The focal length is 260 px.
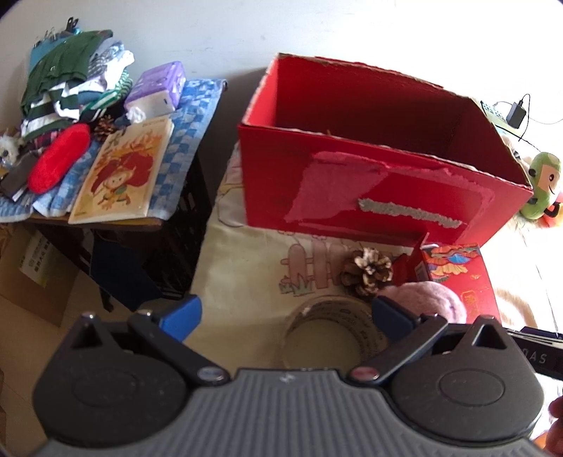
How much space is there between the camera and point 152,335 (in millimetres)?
74

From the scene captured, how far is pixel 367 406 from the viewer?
4.8cm

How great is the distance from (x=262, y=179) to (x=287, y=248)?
0.078 m

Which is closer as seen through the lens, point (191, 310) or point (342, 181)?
point (191, 310)

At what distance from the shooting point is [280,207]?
0.253 m

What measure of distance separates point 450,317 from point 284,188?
0.556 feet

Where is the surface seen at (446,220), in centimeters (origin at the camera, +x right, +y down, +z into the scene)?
(16.0, -1.4, 23.5)

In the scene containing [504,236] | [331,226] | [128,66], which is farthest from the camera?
[128,66]

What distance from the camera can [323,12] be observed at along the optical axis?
1.434ft

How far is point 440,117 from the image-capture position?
320 mm

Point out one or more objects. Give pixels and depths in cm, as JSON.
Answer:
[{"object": "pink plush toy", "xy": [426, 299], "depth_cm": 15.7}, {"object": "pine cone", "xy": [366, 272], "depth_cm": 22.7}]

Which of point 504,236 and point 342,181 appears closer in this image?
point 342,181

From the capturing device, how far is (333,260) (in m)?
0.264

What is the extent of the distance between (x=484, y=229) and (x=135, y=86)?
0.628 metres

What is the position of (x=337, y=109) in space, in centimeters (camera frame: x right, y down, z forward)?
(6.7, -18.0, 34.3)

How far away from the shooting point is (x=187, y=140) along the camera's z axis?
38.8 centimetres

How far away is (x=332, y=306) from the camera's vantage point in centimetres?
19.9

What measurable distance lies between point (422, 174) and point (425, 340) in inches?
6.21
